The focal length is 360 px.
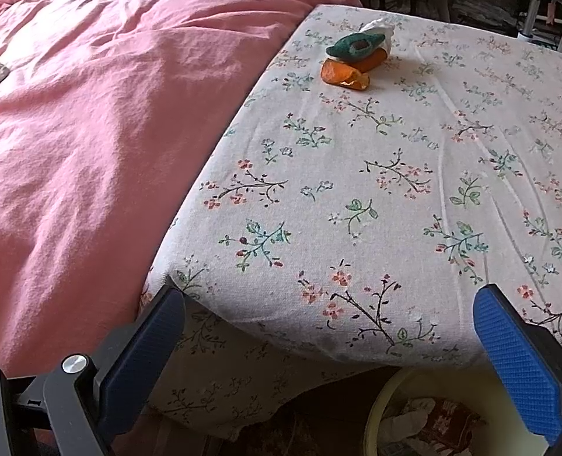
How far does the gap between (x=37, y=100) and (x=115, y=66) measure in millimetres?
94

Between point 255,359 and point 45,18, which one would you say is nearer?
point 255,359

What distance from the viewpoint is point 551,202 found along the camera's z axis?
229 millimetres

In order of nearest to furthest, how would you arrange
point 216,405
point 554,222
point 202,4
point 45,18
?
point 554,222, point 216,405, point 202,4, point 45,18

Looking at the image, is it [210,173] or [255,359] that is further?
[255,359]

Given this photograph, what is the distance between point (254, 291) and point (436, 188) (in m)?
0.15

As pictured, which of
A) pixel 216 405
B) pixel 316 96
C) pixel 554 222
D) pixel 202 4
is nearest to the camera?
pixel 554 222

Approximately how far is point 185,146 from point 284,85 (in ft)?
0.41

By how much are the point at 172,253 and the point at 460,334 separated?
17.8 cm

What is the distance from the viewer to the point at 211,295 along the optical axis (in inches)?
8.31

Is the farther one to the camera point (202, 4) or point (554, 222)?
point (202, 4)

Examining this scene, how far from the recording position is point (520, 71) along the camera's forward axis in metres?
0.37

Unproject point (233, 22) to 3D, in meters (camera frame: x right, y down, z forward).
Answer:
(-0.065, -0.248, 0.387)

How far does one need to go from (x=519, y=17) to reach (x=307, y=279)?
64.00 inches

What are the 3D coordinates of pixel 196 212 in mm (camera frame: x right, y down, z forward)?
(-57, -10, 236)

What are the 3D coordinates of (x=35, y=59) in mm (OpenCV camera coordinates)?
(-344, -211, 364)

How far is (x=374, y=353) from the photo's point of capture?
200 mm

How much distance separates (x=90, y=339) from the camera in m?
0.19

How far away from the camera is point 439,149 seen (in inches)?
10.74

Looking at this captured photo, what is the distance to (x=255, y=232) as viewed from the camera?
0.741 ft

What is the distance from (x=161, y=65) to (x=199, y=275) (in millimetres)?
211

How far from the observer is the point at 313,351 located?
215mm

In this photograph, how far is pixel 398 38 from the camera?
41.3cm
